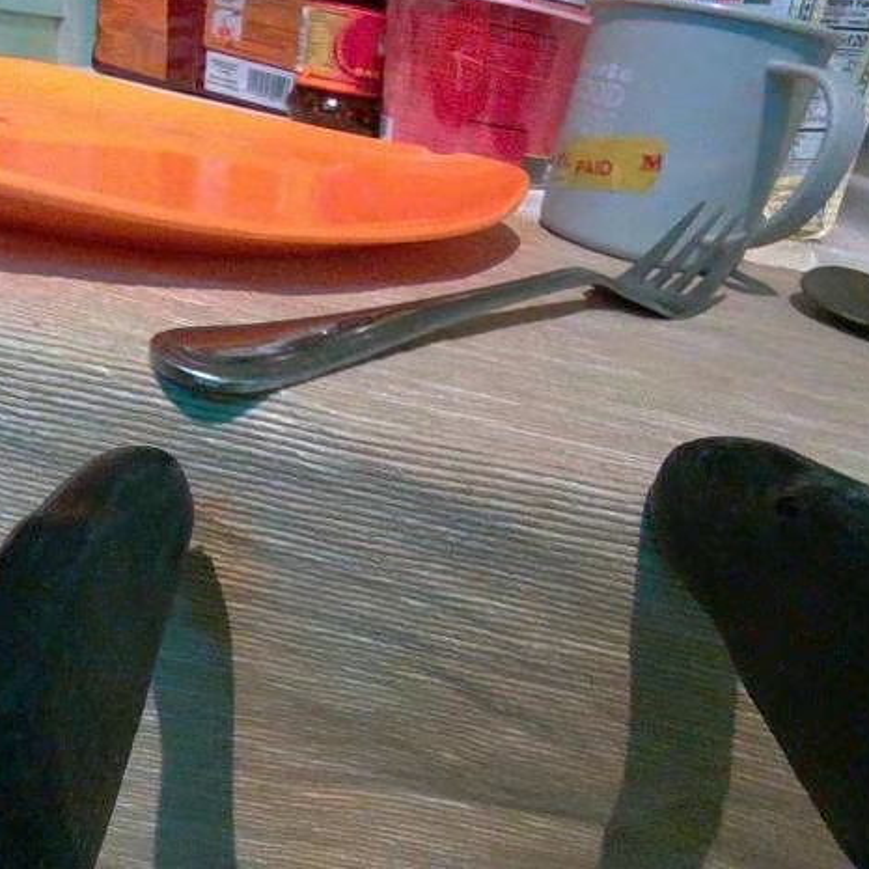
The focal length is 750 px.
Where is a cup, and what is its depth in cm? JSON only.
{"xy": [692, 90], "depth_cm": 23.2}
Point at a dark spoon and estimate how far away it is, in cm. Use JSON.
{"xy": [853, 295], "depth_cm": 24.0}
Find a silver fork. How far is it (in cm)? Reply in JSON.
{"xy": [228, 360], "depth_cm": 11.1}
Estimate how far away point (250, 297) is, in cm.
14.2
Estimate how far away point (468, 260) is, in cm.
20.5
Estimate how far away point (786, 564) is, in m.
0.076
